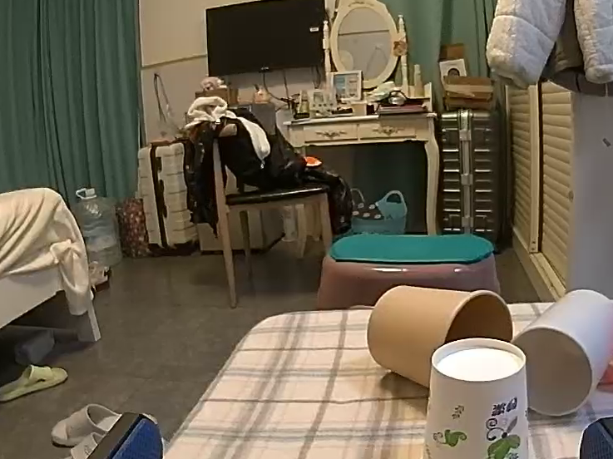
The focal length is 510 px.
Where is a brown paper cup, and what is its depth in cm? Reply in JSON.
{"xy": [413, 322], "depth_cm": 37.3}
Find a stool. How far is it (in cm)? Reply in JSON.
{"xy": [363, 265], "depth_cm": 90.4}
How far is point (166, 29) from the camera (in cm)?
280.9
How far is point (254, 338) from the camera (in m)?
0.512
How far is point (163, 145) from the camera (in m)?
2.629
